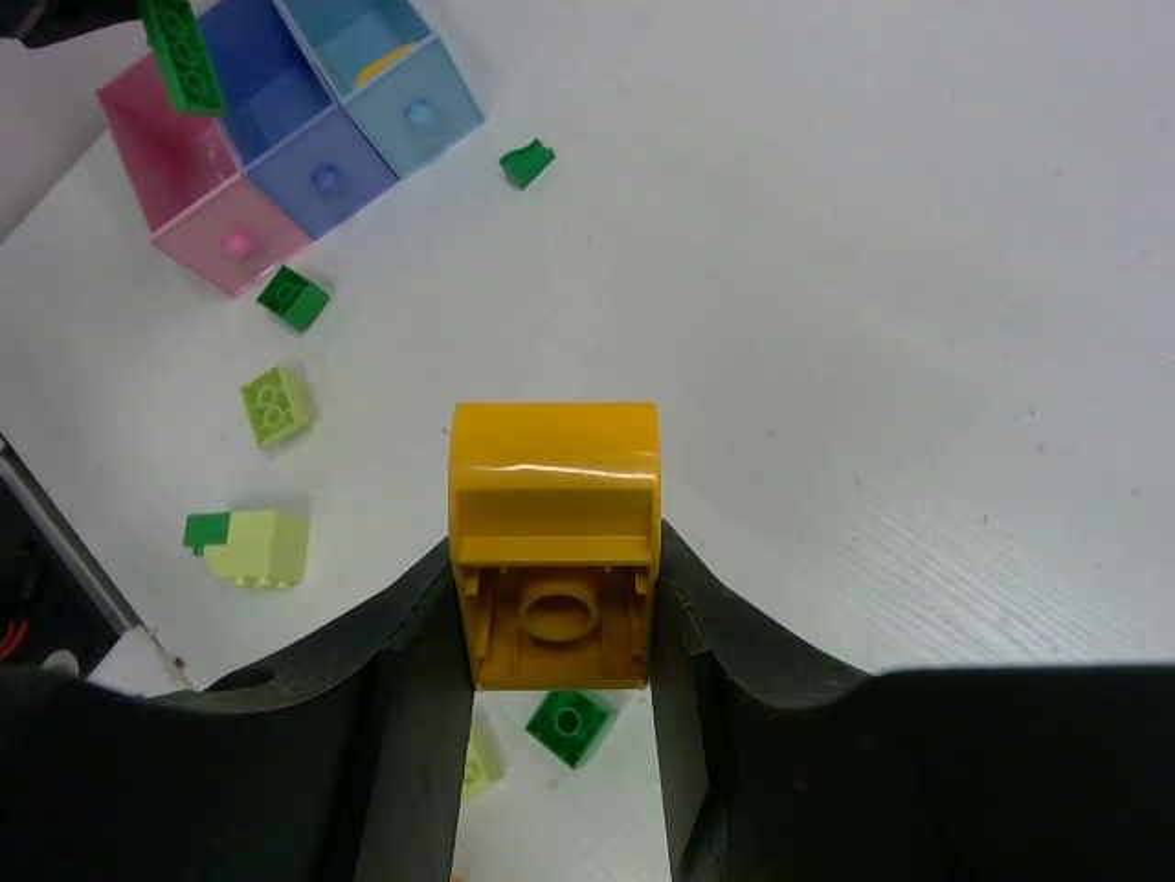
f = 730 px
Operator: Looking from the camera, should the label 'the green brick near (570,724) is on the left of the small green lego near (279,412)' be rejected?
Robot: Yes
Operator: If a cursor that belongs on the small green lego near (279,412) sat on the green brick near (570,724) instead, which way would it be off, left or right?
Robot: Right
